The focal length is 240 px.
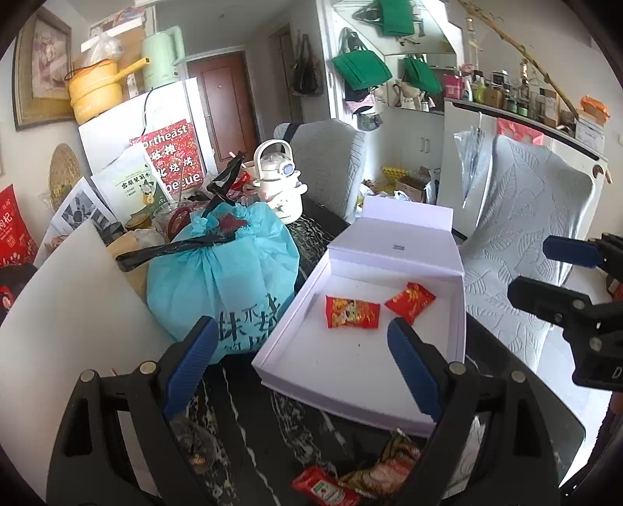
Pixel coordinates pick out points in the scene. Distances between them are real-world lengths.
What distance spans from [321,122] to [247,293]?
655 millimetres

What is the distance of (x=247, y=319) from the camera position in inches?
9.39

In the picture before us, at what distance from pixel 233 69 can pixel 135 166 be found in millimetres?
3554

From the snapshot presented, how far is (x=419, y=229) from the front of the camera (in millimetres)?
484

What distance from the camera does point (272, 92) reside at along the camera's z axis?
9.140 ft

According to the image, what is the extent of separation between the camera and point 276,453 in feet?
0.642

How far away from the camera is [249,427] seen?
223 millimetres

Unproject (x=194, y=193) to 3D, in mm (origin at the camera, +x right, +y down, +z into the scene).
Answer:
(-384, -197, 759)

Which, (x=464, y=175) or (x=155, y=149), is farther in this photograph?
(x=464, y=175)

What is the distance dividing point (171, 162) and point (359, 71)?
1476mm

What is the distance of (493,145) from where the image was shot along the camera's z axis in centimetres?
58.1

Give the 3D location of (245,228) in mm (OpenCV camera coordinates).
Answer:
(-71, -25, 281)

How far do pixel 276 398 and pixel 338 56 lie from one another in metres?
1.977

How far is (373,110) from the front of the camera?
167.7cm

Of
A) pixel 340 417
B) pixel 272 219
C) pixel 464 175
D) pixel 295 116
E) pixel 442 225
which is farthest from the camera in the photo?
pixel 295 116

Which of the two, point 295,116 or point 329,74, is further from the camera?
point 295,116

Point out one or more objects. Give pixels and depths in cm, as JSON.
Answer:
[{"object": "dark marbled table", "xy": [241, 413], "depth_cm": 23.9}]

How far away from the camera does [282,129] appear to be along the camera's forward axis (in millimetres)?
781
